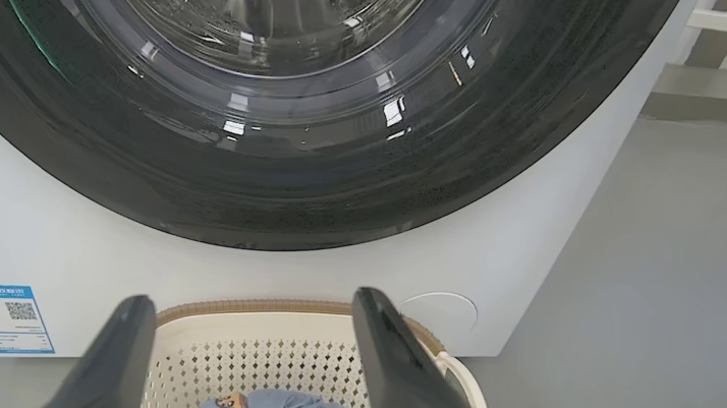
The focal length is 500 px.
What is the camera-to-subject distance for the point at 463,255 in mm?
495

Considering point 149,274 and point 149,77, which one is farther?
point 149,274

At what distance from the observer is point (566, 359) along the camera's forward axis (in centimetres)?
65.0

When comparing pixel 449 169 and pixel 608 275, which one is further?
pixel 608 275

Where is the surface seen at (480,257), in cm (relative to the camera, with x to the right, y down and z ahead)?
(10.7, 5.1, 50.0)

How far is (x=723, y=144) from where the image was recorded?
49.79 inches

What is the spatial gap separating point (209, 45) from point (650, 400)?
614mm

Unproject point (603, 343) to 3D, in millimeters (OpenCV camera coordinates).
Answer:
(295, 175, 683)

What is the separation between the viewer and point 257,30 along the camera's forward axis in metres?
0.365

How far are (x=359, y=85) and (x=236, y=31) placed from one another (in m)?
0.100

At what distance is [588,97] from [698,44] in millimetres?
1352

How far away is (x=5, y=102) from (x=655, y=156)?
119.9cm

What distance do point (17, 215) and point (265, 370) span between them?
0.269 m

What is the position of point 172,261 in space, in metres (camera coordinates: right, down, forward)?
(-0.168, 0.052, 0.426)

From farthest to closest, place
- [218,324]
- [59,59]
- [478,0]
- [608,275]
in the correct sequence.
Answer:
[608,275]
[218,324]
[478,0]
[59,59]

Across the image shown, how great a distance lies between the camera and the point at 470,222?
468 mm

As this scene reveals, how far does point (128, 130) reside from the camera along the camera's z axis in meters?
0.323

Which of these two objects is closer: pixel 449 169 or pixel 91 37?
pixel 91 37

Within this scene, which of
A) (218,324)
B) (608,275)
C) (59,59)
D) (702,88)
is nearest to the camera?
(59,59)

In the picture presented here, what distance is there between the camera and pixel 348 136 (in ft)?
1.234

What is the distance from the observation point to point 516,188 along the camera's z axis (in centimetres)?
45.3

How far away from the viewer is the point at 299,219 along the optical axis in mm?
387

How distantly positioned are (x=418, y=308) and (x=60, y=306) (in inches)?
13.94
